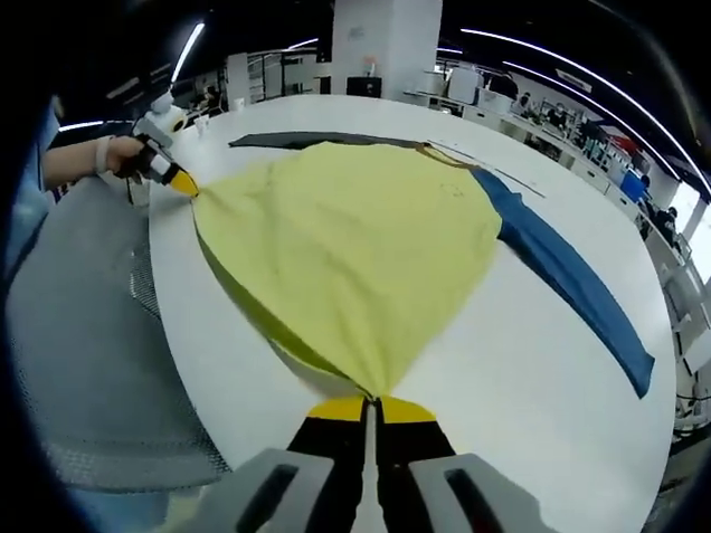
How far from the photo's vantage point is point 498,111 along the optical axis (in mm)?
1567

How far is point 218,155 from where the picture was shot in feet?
1.446

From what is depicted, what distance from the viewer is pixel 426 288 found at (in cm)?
18.0

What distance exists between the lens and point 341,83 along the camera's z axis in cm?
240.8

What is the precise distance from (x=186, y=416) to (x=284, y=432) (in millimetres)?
75

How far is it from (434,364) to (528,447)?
0.098 meters

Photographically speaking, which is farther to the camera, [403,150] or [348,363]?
[403,150]

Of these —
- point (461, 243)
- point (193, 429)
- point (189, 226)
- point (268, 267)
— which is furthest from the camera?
point (189, 226)

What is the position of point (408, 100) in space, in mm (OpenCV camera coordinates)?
(588, -1994, 2236)

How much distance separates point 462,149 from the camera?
460 millimetres

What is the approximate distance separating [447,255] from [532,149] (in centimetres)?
94.5

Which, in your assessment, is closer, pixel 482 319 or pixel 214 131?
pixel 482 319

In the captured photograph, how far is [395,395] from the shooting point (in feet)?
0.416

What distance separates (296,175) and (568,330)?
0.371 meters

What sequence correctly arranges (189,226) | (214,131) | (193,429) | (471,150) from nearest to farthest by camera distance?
1. (193,429)
2. (189,226)
3. (471,150)
4. (214,131)

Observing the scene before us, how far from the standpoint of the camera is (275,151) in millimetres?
414

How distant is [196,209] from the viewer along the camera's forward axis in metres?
0.272

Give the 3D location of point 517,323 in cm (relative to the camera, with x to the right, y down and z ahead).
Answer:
(13.4, 4.5, 15.9)

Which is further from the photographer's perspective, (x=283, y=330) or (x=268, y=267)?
(x=268, y=267)

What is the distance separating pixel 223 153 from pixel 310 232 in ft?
1.409

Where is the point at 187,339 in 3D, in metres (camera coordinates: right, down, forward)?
(-0.135, 0.054, 0.147)

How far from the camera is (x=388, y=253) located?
20.5 cm

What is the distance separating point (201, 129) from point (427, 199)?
994mm
